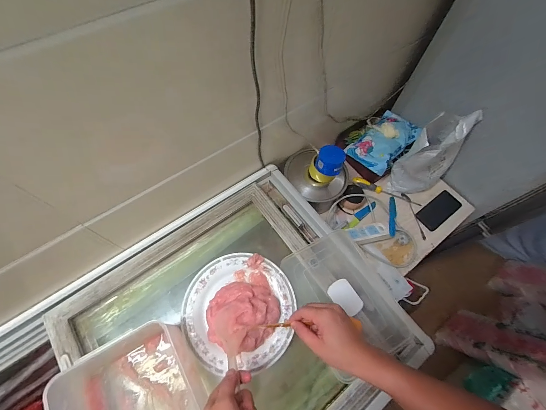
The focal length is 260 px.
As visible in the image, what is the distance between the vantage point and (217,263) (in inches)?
24.25

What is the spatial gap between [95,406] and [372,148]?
959 millimetres

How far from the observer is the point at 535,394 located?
94.3 cm

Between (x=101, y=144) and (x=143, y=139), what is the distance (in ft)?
0.233

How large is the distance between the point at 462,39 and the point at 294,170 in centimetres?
58.0

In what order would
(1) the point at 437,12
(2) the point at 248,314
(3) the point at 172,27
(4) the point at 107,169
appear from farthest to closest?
(1) the point at 437,12
(2) the point at 248,314
(4) the point at 107,169
(3) the point at 172,27

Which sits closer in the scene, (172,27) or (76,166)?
(172,27)

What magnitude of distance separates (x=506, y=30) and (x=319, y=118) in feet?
1.552

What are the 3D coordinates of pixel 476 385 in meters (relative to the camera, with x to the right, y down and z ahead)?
(0.821, 0.726, 1.033)

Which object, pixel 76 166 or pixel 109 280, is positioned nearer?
pixel 76 166

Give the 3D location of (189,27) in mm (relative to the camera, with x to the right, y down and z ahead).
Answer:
(-119, -254, 366)

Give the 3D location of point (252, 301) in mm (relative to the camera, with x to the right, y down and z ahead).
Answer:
(-45, 209, 554)

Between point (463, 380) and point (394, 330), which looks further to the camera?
point (463, 380)

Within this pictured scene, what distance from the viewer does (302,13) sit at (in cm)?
43.6

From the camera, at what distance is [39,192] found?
0.396 metres

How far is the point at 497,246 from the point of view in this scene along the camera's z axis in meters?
1.527

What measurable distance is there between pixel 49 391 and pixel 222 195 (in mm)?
502

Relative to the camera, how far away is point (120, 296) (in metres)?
0.607

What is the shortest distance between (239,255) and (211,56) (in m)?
0.422

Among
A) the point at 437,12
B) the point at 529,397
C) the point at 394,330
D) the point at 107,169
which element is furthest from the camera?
the point at 529,397

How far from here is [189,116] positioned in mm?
511

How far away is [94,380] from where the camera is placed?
516mm

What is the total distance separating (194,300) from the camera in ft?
1.891
